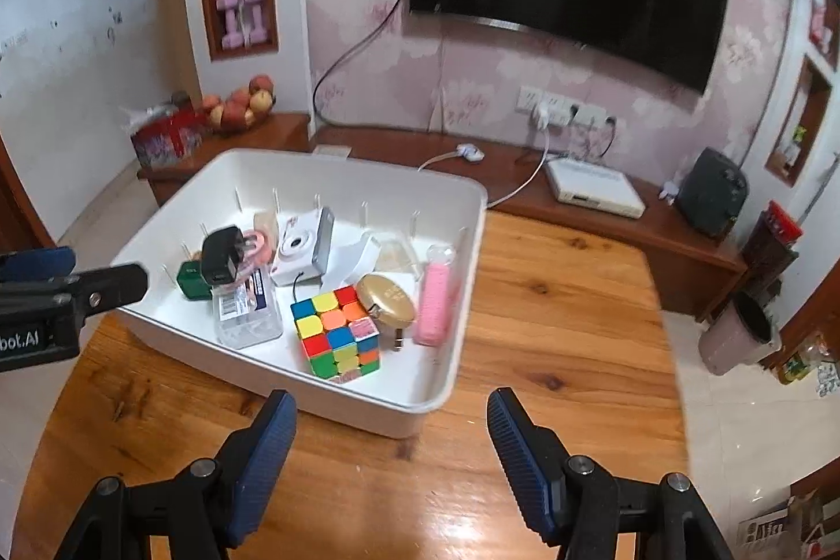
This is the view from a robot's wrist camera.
Check whether the colour cube measures more than 10 centimetres from side to side.
no

The round gold compact is how far from the camera?
about 26.5 centimetres

